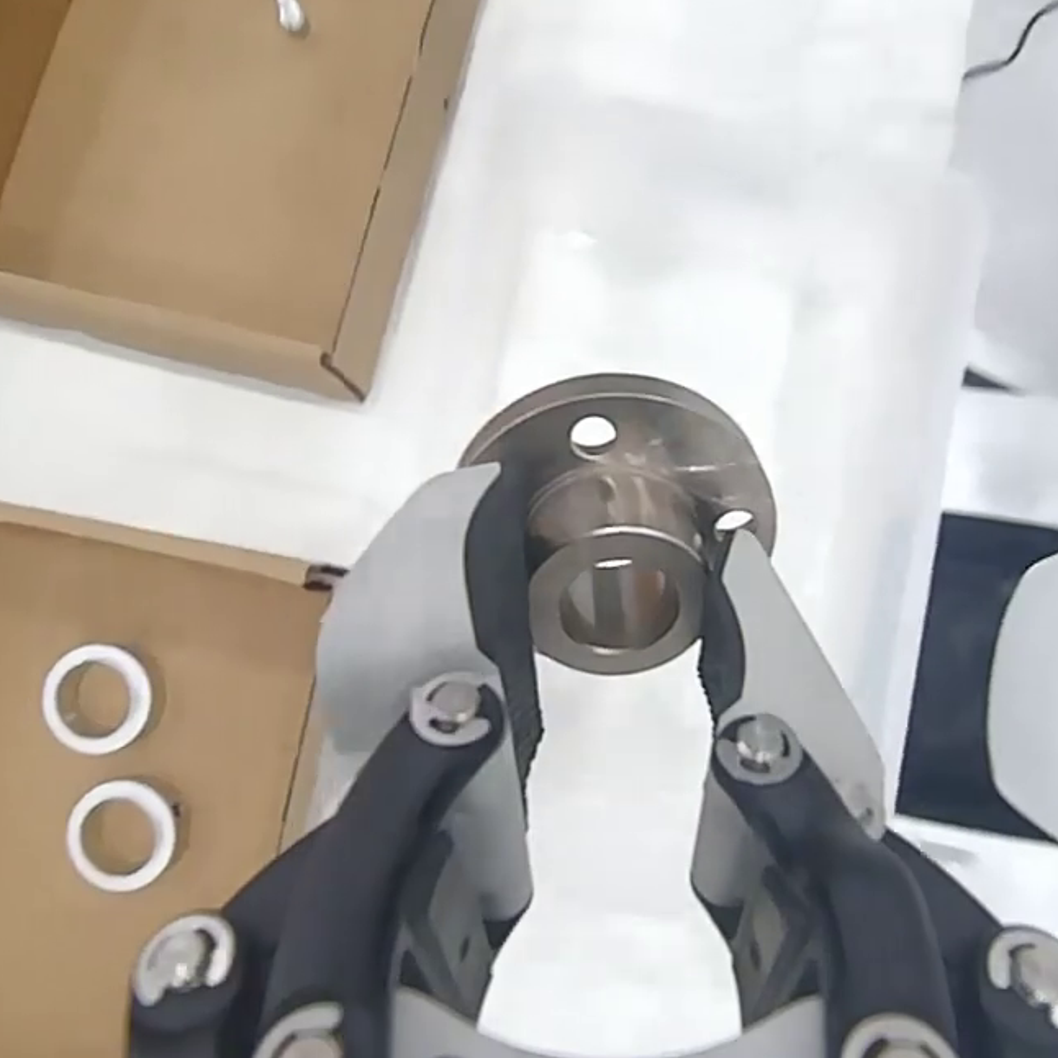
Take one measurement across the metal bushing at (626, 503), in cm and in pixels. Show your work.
Actual size ≈ 4.7 cm
Opposite edges: (577, 378), (685, 649)
Size in the image = √((685 − 577)² + (649 − 378)²) = 292 px
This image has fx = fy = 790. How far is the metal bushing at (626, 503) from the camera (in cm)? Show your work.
Depth = focal length × actual size / size in the image = 790 × 4.7 / 292 = 12.7 cm
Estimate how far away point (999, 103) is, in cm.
115.7
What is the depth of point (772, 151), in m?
0.396
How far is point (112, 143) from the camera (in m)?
0.374
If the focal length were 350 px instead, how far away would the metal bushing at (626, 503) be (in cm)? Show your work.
Depth = focal length × actual size / size in the image = 350 × 4.7 / 292 = 5.6 cm
